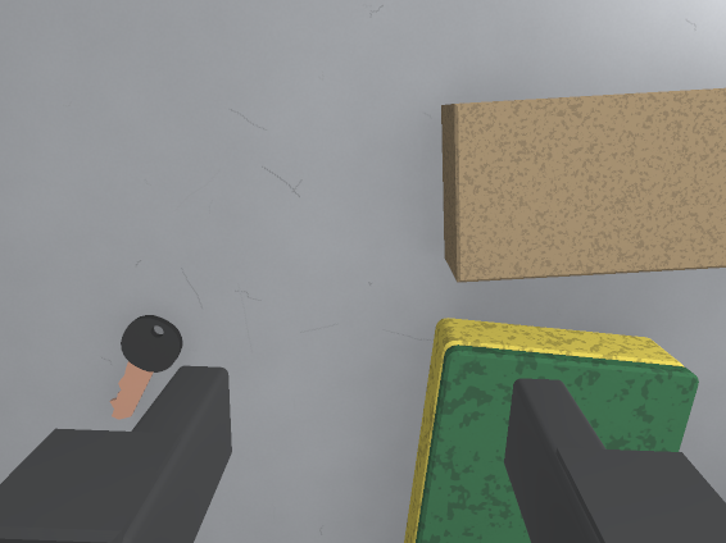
camera depth of the sponge located at x=472, y=430 (inches) = 6
point-to-point distance the sponge located at x=472, y=430–the key located at x=144, y=359 (inches) = 4
the surface at x=666, y=424 depth estimate (inches) = 6
lens-to-key located at x=144, y=359 distance (inches) = 7
the box located at x=615, y=183 z distance from camera (inches) = 5
the surface at x=689, y=146 distance from viewpoint (inches) = 5
sensor-to-surface at x=526, y=128 distance (inches) = 5
the surface at x=317, y=191 depth (inches) = 7
